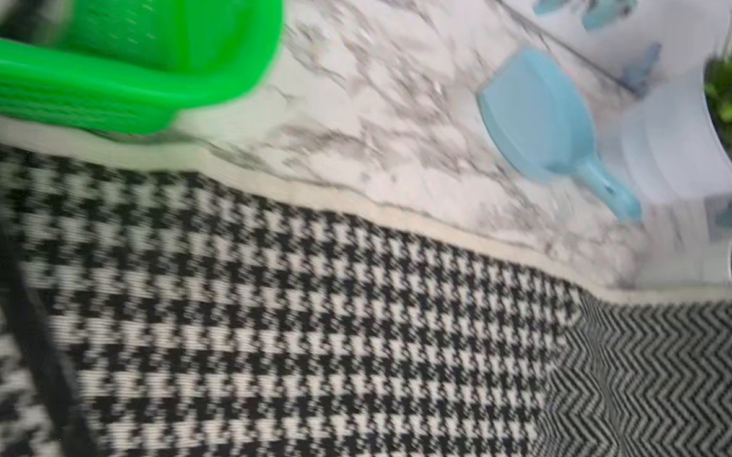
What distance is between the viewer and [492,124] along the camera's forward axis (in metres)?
0.471

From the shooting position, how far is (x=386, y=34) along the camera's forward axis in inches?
16.66

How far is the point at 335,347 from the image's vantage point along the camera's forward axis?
29.4 centimetres

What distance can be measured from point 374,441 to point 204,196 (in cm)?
20.1

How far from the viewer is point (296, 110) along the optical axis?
1.102ft

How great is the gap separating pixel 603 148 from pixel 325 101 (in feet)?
1.179

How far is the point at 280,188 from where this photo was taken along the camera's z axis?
1.005ft

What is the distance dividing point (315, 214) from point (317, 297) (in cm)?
6.0

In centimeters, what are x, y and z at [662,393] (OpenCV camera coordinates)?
(24.8, 13.6, 39.4)

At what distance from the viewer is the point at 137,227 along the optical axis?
9.35 inches

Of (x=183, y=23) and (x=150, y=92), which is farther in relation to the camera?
(x=183, y=23)

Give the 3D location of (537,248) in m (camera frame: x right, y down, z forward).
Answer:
(0.169, 0.023, 0.466)

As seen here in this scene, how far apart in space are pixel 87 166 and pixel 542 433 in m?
0.420

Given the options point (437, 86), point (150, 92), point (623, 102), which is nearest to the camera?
point (150, 92)

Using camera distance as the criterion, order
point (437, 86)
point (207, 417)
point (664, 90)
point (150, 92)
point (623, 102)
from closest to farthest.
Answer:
1. point (150, 92)
2. point (207, 417)
3. point (437, 86)
4. point (664, 90)
5. point (623, 102)

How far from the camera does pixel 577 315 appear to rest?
1.554ft

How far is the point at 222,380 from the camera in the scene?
240 millimetres

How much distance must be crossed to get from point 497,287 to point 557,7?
0.354 metres

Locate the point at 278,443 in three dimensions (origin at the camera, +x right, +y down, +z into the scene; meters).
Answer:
(-0.056, 0.130, 0.250)

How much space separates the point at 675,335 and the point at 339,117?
33.9 cm

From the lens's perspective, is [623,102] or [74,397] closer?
[74,397]

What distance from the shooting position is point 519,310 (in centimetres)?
42.3

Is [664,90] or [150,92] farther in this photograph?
[664,90]
